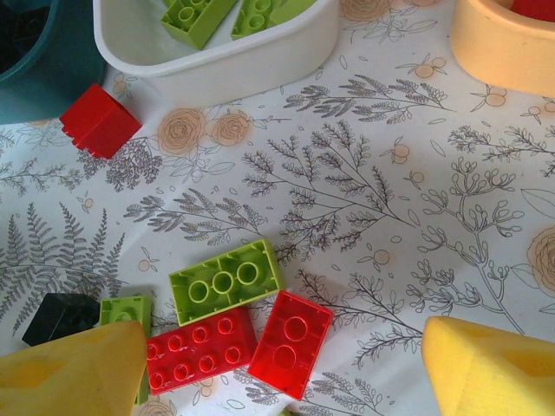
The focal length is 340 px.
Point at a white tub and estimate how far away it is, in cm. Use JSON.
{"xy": [230, 69], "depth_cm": 20.6}
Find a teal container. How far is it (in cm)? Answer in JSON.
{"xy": [56, 71], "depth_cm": 24.2}
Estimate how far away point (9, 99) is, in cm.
24.4
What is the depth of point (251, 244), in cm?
19.9
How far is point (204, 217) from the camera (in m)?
0.236
